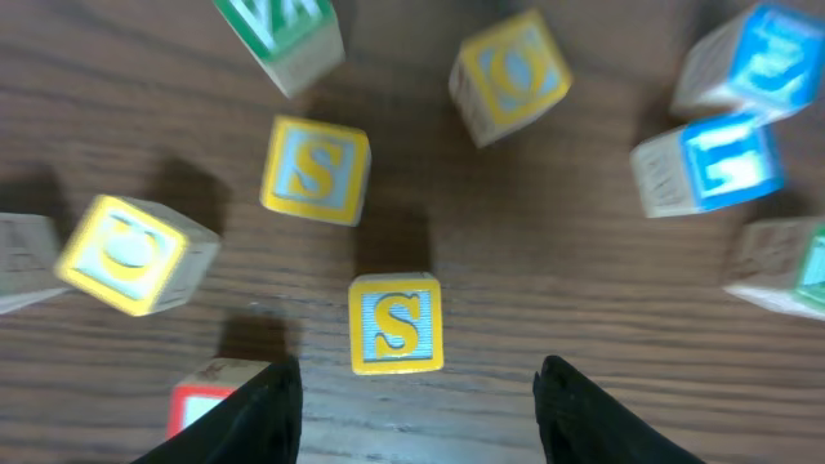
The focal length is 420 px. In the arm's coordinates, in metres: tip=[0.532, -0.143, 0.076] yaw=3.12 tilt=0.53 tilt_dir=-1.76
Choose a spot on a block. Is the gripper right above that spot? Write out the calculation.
Block: pixel (396, 343)
Spot straight below the gripper: (400, 344)
Gap right in the image ≈ -0.001 m
Gap up in the image ≈ 0.001 m
Image right, in the arm's axes = (cos(yaw), sin(yaw)) = (cos(3.12), sin(3.12)) = (-1.000, 0.022)
Image up, in the arm's axes = (-sin(yaw), cos(yaw)) = (-0.022, -1.000)
Move = gap right × image right + gap up × image up = -0.001 × (-1.000, 0.022) + 0.001 × (-0.022, -1.000) = (0.001, -0.001) m
Goal = tip + move = (0.532, -0.143) + (0.001, -0.001) = (0.533, -0.144) m
Length of the move = √(0.001² + (-0.001)²) = 0.001 m
Lined up (within 0.02 m)? 0.001 < 0.02, so yes
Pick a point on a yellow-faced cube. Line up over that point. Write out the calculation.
Yellow-faced cube: pixel (511, 79)
Spot straight below the gripper: (400, 344)
Gap right in the image ≈ 0.036 m
Gap up in the image ≈ 0.089 m
Image right, in the arm's axes = (cos(yaw), sin(yaw)) = (cos(3.12), sin(3.12)) = (-1.000, 0.022)
Image up, in the arm's axes = (-sin(yaw), cos(yaw)) = (-0.022, -1.000)
Move = gap right × image right + gap up × image up = 0.036 × (-1.000, 0.022) + 0.089 × (-0.022, -1.000) = (-0.038, -0.088) m
Goal = tip + move = (0.532, -0.143) + (-0.038, -0.088) = (0.494, -0.231) m
Length of the move = √((-0.038)² + (-0.088)²) = 0.096 m
Already lined up (within 0.02 m)? 0.096 ≥ 0.02, so no
